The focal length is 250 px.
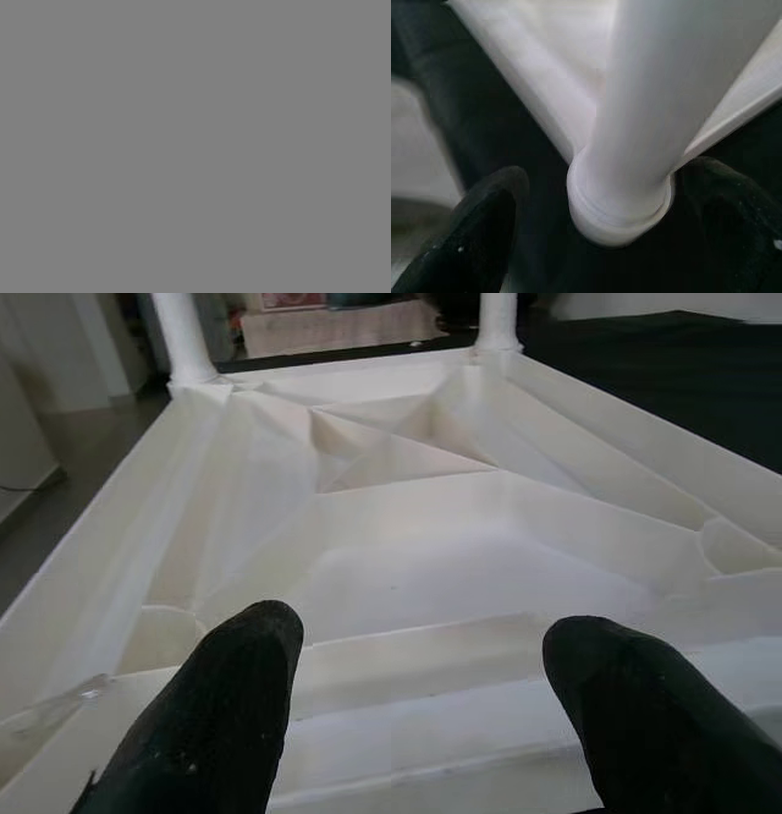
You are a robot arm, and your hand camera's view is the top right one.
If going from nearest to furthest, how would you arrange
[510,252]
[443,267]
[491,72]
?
1. [443,267]
2. [510,252]
3. [491,72]

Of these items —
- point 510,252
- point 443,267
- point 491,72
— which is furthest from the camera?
point 491,72

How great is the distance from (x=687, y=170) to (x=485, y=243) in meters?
0.072

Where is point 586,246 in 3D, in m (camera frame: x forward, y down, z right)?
(0.125, 0.052, 0.000)

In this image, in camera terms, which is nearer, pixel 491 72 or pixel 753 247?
pixel 753 247

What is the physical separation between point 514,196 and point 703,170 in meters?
0.066

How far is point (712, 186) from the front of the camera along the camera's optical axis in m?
0.080

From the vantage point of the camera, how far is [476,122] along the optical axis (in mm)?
188

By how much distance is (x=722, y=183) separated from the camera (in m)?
0.077

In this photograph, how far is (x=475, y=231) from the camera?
0.063 metres

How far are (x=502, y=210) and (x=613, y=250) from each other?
0.223ft

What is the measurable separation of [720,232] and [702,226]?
0.033 feet

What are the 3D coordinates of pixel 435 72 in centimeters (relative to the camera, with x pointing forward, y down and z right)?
(21.8, -6.4, -13.3)

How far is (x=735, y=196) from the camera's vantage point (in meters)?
0.071

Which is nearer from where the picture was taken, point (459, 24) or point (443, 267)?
point (443, 267)

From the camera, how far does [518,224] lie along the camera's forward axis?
0.278ft

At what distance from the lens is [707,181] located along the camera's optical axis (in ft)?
0.272

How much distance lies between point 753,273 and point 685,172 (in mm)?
38

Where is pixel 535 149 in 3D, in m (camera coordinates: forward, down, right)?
(0.170, 0.004, -0.035)

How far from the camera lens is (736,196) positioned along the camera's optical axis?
0.230 feet

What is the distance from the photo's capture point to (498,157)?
0.560ft
